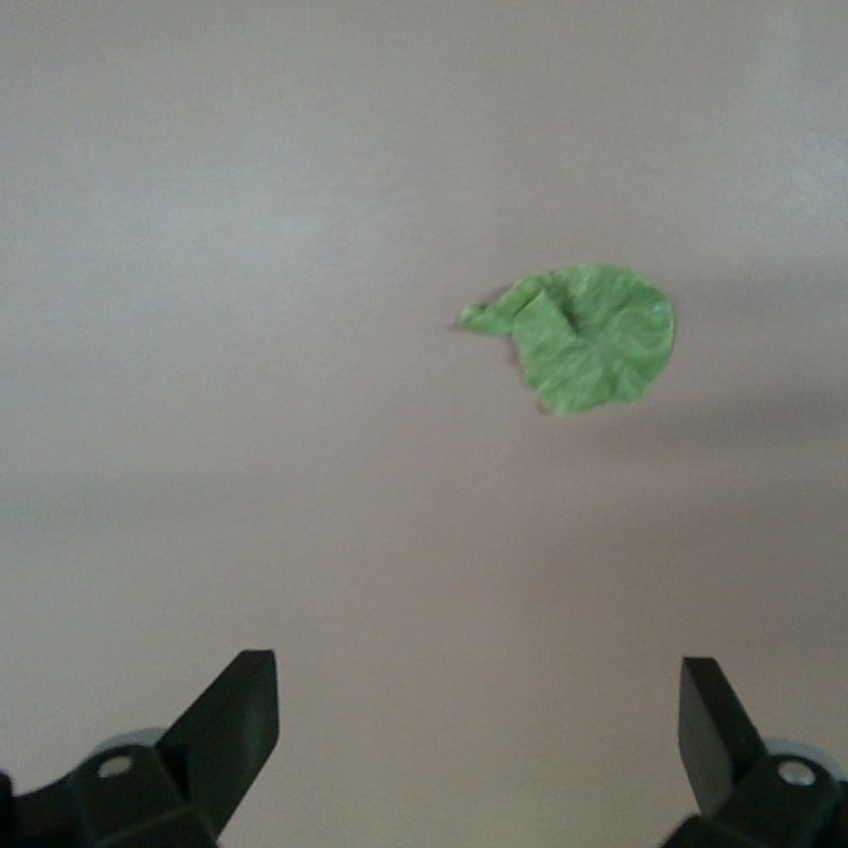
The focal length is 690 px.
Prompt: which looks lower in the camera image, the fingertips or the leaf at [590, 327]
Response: the fingertips

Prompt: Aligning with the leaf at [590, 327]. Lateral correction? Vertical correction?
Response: right: 58 mm and up: 107 mm

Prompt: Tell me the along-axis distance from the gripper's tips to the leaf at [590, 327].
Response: 337 mm

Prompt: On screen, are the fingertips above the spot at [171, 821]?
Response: yes

